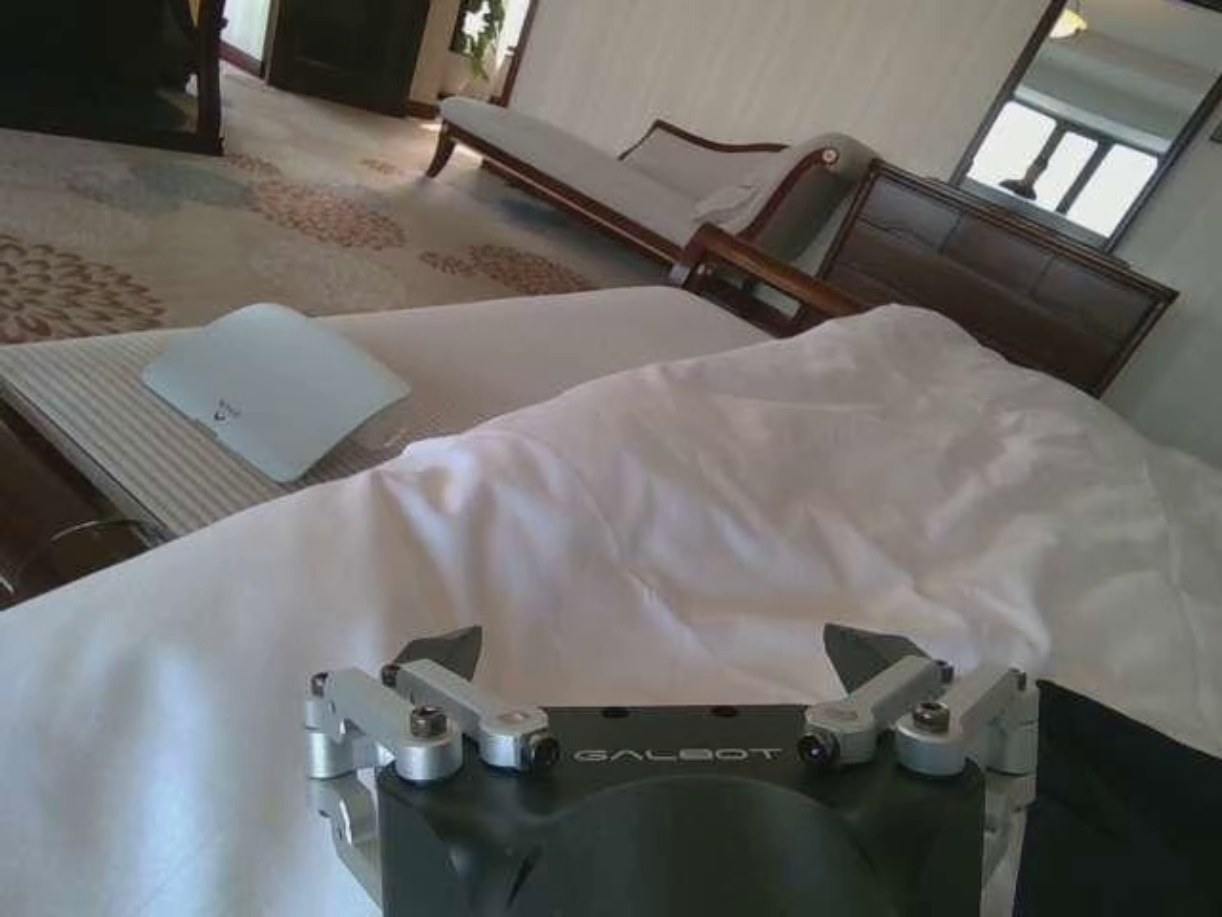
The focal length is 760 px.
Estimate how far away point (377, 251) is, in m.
2.40
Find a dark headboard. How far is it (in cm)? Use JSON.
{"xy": [1058, 306], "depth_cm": 259.8}
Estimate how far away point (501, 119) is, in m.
3.36
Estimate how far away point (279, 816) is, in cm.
20.6
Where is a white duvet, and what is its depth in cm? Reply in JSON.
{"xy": [655, 533], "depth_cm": 41.2}
